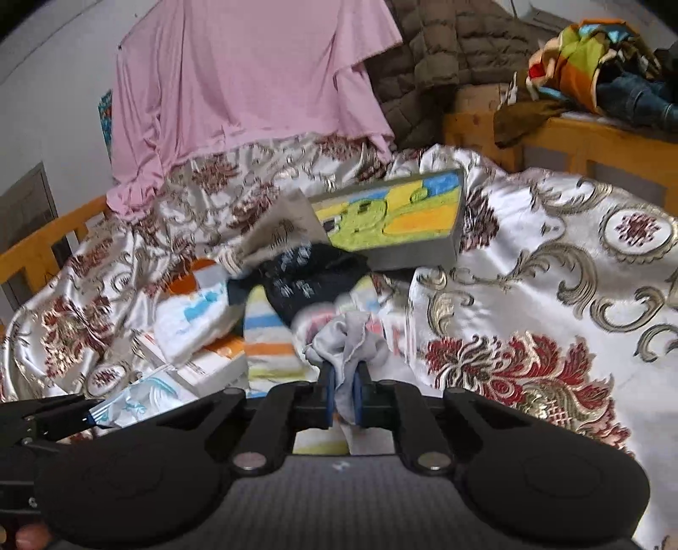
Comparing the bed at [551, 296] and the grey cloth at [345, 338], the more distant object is the bed.
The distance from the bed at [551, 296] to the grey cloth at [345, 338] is 9.2 in.
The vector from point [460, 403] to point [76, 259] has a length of 33.0 in.
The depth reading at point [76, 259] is 21.8 in.
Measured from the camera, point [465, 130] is 25.1 in away.
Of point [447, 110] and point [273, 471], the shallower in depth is point [273, 471].
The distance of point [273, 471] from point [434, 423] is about 1.6 in.
